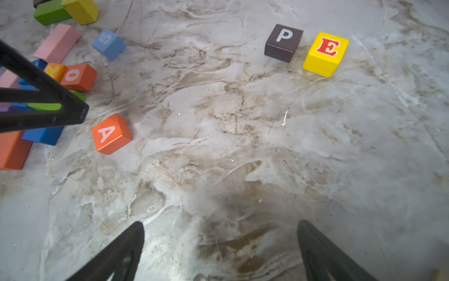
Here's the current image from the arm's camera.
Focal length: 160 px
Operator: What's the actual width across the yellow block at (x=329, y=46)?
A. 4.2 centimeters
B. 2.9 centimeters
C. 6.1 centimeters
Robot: B
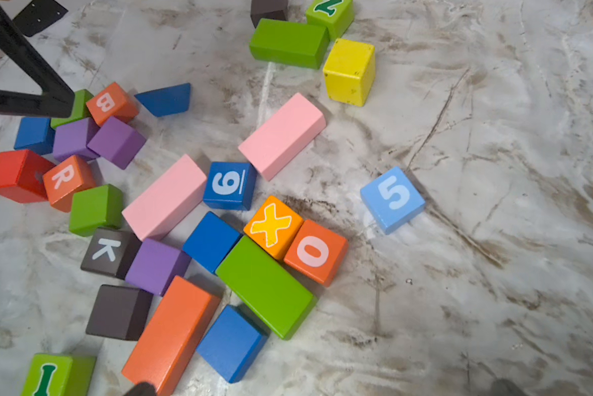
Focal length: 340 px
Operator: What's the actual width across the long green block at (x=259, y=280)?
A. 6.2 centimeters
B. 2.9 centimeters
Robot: B
